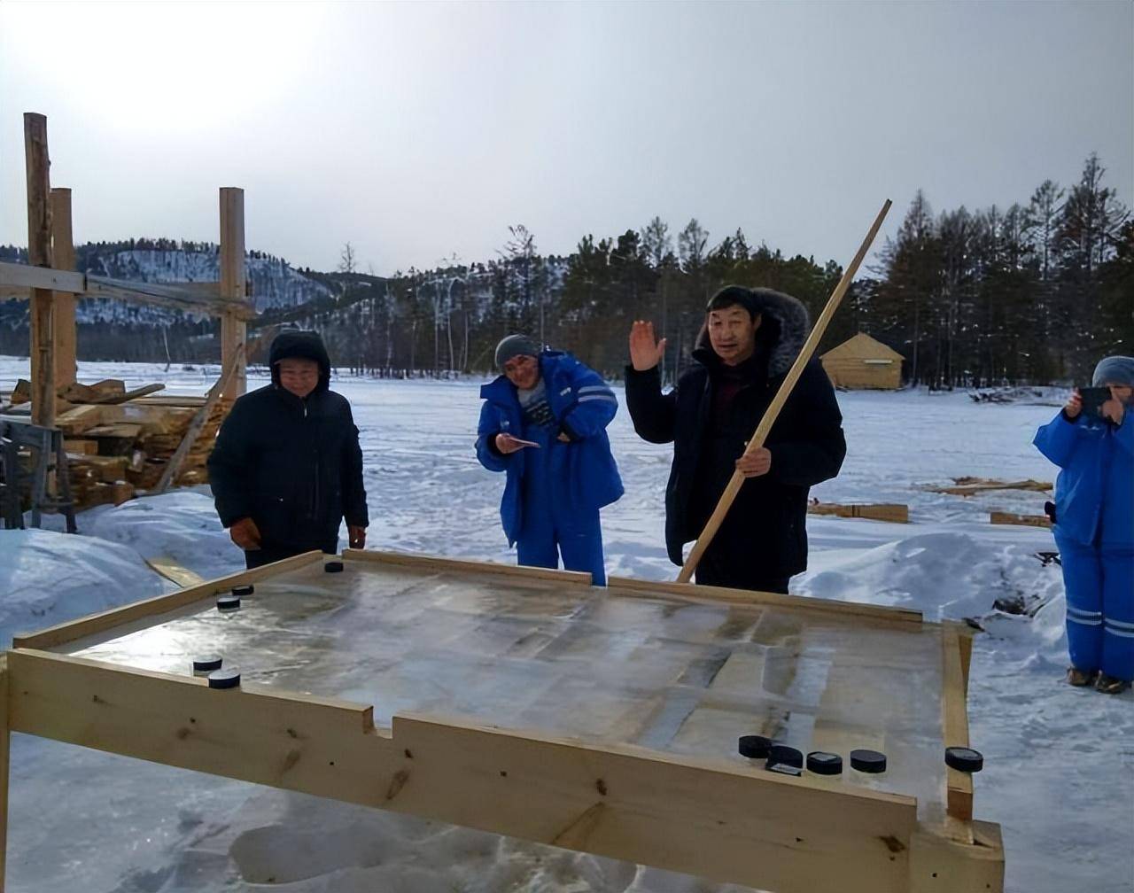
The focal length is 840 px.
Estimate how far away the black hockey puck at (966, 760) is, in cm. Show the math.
Edges: (944, 754), (984, 764)
Real size ≈ 6.3 cm
Apparent size = √((984 − 944)² + (764 − 754)²) = 41 px
Depth = focal length × real size ÷ apparent size = 840 × 6.3 ÷ 41 = 129.1 cm
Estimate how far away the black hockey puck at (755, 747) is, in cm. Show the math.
Edges: (737, 747), (772, 747)
Real size ≈ 5.7 cm
Apparent size = 772 − 737 = 35 px
Depth = focal length × real size ÷ apparent size = 840 × 5.7 ÷ 35 = 136.8 cm
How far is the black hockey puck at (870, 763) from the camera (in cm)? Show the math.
Edges: (849, 759), (887, 764)
Real size ≈ 6.0 cm
Apparent size = √((887 − 849)² + (764 − 759)²) = 38 px
Depth = focal length × real size ÷ apparent size = 840 × 6.0 ÷ 38 = 132.6 cm
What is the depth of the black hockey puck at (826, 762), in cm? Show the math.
Edges: (805, 761), (843, 765)
Real size ≈ 5.8 cm
Apparent size = √((843 − 805)² + (765 − 761)²) = 38 px
Depth = focal length × real size ÷ apparent size = 840 × 5.8 ÷ 38 = 128.2 cm
